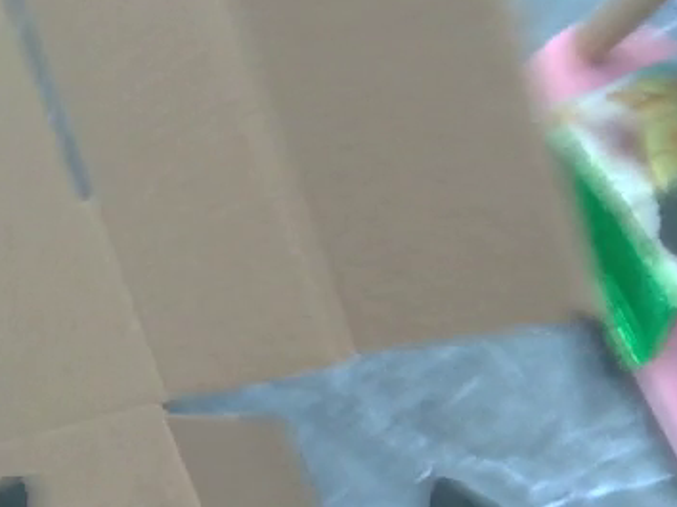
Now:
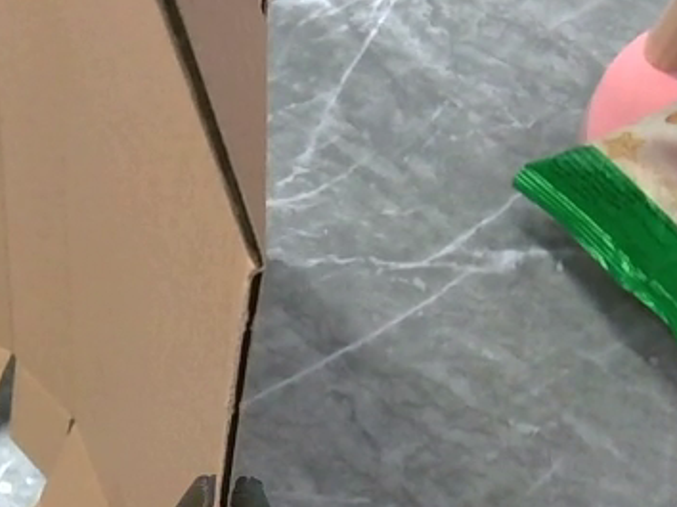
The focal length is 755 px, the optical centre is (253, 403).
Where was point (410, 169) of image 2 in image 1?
hidden
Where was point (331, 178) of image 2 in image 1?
hidden
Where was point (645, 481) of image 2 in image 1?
[540, 401]
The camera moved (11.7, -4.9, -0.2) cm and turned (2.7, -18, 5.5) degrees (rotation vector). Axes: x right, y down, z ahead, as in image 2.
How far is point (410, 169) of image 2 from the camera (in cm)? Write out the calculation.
Match in image 1: hidden, so can't triangulate
Depth by eye ≈ 47.0 cm
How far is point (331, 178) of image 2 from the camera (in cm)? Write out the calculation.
Match in image 1: hidden, so can't triangulate
Depth by eye ≈ 47.3 cm
